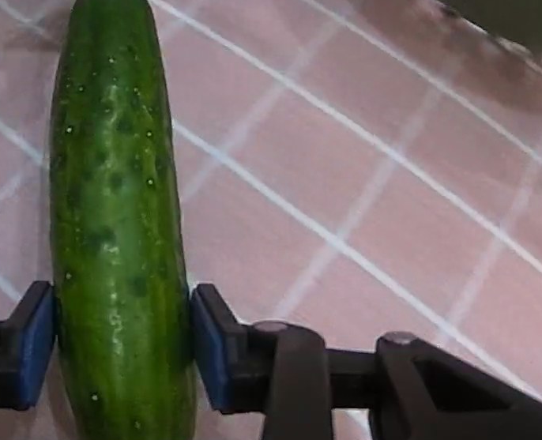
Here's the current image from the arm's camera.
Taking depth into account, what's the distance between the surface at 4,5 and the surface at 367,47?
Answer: 15 centimetres
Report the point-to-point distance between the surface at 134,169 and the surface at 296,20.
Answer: 11 centimetres
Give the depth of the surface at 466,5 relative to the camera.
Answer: 21 centimetres
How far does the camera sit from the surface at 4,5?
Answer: 21 centimetres
